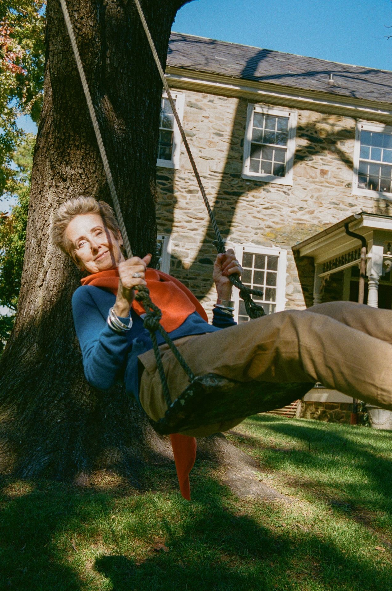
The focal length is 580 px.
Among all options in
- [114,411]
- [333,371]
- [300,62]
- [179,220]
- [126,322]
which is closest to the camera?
[333,371]

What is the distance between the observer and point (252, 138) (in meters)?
11.4

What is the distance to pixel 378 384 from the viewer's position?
1.72 metres

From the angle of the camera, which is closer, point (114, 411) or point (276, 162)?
point (114, 411)

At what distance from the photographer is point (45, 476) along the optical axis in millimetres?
3664

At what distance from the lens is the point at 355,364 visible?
69.0 inches

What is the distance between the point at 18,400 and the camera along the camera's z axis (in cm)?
382

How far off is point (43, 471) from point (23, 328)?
3.20ft

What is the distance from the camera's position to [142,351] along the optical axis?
7.88 feet

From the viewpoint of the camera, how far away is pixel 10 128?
16.6 metres

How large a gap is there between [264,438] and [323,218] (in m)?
6.72

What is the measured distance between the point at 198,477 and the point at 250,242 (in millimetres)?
7473

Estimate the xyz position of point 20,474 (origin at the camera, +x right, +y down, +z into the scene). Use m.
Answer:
(-1.11, 1.13, 3.65)

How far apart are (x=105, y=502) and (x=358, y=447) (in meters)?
3.00

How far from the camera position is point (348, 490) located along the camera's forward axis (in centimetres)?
425

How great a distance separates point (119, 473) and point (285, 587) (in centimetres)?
133

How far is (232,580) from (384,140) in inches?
423

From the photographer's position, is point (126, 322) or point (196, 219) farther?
point (196, 219)

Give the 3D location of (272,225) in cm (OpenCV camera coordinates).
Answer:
(148, -135, 1117)

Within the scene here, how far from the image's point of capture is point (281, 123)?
11.6m

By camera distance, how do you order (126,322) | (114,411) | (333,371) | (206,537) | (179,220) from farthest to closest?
(179,220)
(114,411)
(206,537)
(126,322)
(333,371)

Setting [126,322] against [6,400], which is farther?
[6,400]

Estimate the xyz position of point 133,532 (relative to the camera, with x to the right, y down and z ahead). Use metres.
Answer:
(-0.35, 1.35, 3.29)
